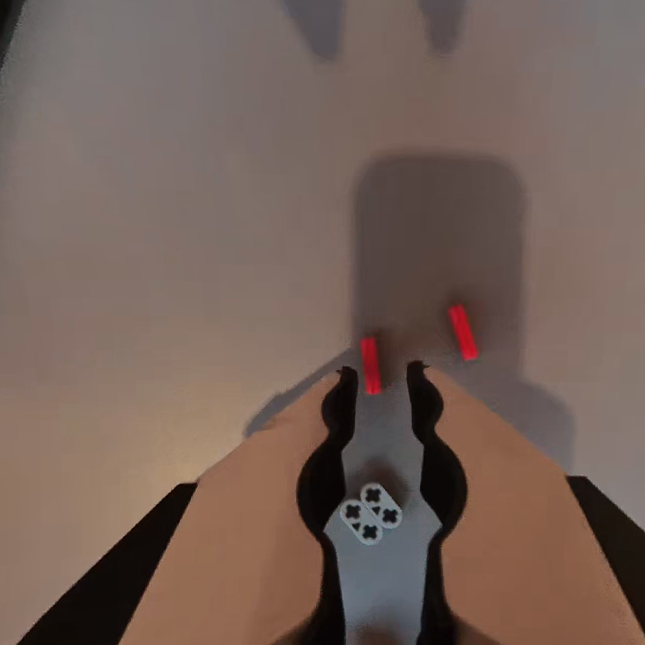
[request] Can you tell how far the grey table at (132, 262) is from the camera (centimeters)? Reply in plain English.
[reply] The camera is 16.4 centimeters from the grey table at (132, 262).
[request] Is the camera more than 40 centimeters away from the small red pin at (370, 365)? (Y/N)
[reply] N
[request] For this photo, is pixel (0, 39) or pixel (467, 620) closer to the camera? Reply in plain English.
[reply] Pixel (467, 620), I think.
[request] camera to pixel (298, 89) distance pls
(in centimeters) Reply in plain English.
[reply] Pixel (298, 89) sits about 16.8 centimeters away.
